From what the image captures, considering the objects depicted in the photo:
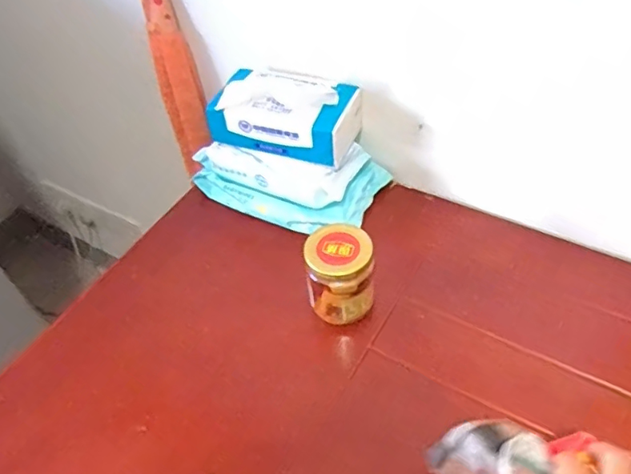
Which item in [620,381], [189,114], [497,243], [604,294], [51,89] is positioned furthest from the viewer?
[51,89]

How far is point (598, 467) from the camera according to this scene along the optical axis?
38.2 centimetres

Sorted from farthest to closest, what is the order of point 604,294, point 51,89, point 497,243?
point 51,89 → point 497,243 → point 604,294

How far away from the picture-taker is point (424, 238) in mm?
639

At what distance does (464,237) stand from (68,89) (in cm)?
117.4

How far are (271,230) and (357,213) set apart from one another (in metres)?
0.110

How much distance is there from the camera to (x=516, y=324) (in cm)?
58.4

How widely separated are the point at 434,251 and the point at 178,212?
324 millimetres

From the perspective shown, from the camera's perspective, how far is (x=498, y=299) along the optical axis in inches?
23.69

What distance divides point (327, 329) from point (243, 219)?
195 millimetres

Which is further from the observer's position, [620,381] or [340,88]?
[340,88]

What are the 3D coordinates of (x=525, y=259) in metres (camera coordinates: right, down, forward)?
(0.244, 0.026, 0.642)

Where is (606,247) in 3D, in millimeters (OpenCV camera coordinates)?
(335, 12, 636)

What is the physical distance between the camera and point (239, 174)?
0.676 m

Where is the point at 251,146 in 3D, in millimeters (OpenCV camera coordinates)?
(-75, -106, 653)

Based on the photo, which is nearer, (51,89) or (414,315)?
(414,315)

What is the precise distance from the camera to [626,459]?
1.237 ft

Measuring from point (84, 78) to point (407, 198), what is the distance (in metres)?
1.058

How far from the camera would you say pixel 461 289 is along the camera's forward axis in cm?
60.6

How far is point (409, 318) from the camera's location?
583mm

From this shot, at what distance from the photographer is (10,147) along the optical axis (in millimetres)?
1401

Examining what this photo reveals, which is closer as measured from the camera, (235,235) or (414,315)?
(414,315)

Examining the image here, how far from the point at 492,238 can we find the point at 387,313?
6.96 inches
